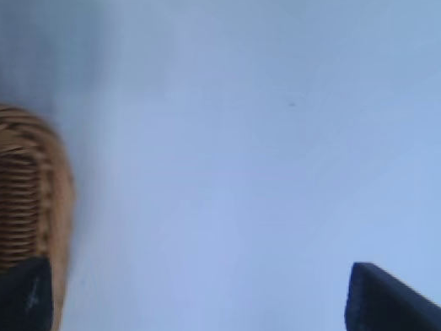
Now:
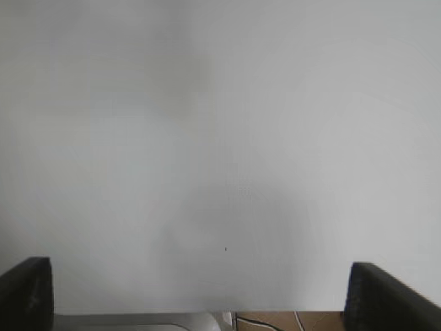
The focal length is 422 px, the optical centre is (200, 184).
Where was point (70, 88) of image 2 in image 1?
out of view
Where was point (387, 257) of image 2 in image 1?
out of view
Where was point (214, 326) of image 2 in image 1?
out of view
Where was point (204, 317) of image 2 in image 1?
out of view
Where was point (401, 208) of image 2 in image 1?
out of view
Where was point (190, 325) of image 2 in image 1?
out of view
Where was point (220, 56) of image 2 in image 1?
out of view
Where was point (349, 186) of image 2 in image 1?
out of view
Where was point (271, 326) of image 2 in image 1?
out of view
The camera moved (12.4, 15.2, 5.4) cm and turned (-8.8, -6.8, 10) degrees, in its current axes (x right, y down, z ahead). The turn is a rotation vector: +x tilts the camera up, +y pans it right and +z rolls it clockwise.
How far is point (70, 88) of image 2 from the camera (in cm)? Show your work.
Same point in image 1: out of view, so can't triangulate
Depth by eye ~ 29.3 cm
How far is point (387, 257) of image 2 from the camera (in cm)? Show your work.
Same point in image 1: out of view, so can't triangulate
Depth by eye ~ 31.4 cm
